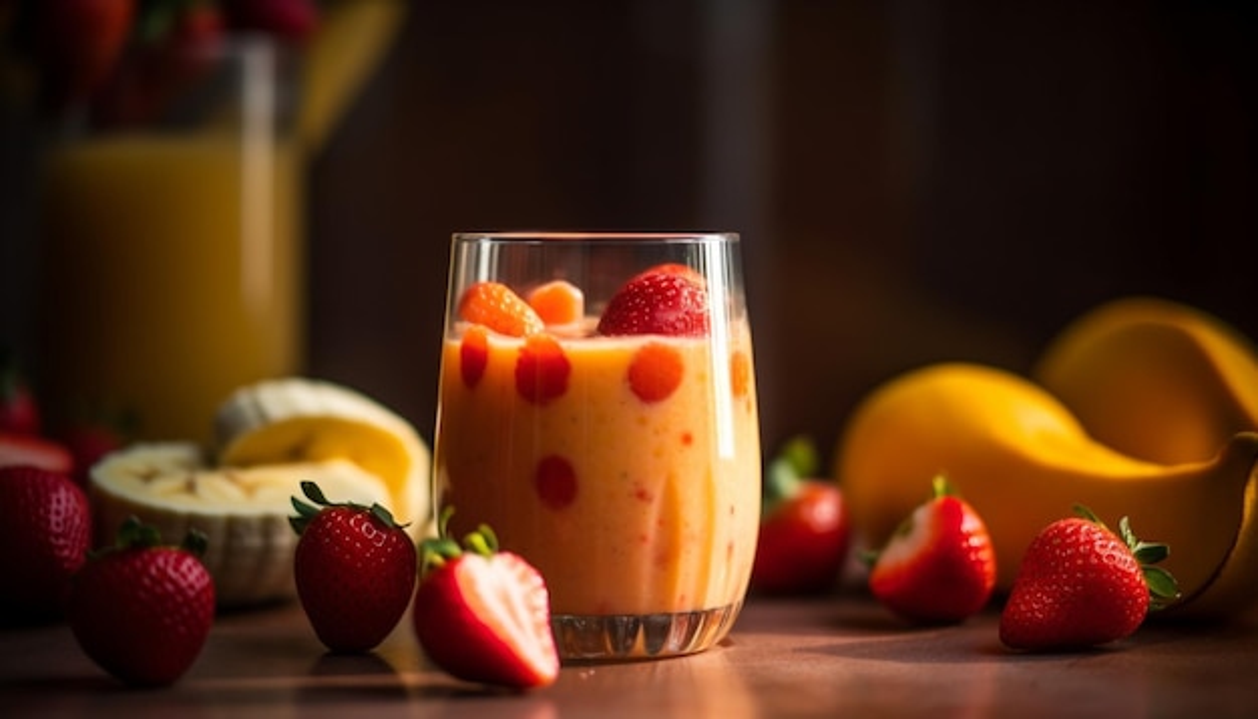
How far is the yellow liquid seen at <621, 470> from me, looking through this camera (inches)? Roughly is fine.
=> around 26 inches
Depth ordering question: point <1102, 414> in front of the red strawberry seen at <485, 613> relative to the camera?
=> no
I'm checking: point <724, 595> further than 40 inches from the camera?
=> no
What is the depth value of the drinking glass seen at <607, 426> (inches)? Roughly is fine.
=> around 26 inches
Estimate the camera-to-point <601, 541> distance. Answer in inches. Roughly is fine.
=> around 26 inches
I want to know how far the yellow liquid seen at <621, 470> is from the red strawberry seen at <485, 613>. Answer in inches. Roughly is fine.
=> around 2 inches
